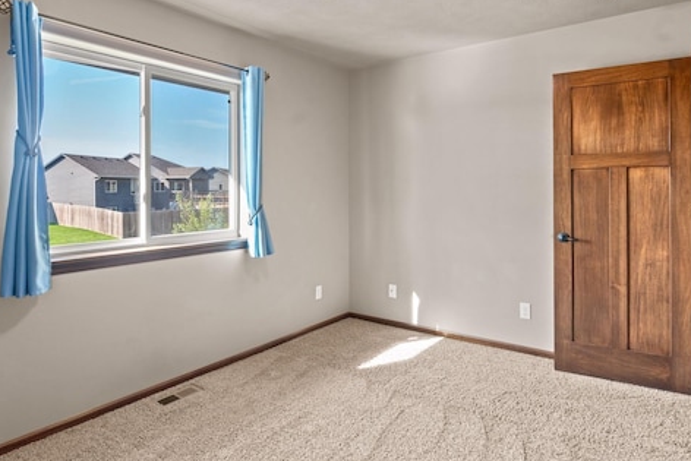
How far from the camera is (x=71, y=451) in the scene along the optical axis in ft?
7.86

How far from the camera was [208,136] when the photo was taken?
354cm

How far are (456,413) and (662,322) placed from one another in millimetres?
1478

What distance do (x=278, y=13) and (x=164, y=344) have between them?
2.33 meters

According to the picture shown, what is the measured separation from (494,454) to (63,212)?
2625mm

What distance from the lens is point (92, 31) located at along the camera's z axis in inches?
106

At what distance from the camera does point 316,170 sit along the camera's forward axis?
14.4 feet

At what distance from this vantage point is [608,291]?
3200mm

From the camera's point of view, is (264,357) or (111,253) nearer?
(111,253)

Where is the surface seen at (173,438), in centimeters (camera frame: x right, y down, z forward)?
(-90, 109, 251)

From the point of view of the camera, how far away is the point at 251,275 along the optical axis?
148 inches

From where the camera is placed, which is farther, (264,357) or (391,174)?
(391,174)

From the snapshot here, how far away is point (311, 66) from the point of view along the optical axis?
4.27m

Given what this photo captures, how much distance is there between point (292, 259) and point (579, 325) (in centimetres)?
228

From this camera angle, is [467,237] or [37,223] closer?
[37,223]

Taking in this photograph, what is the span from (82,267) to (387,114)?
288cm

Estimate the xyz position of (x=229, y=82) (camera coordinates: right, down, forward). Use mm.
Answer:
(-870, -1105, 3600)

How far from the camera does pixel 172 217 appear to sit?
332 cm

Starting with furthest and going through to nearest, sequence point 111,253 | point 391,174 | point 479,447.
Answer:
point 391,174, point 111,253, point 479,447

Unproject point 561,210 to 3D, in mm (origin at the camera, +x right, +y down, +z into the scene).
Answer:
(1508, -144, 3345)

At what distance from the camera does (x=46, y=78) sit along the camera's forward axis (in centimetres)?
261

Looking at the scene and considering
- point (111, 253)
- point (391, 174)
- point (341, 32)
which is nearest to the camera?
point (111, 253)

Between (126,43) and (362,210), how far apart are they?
2535mm
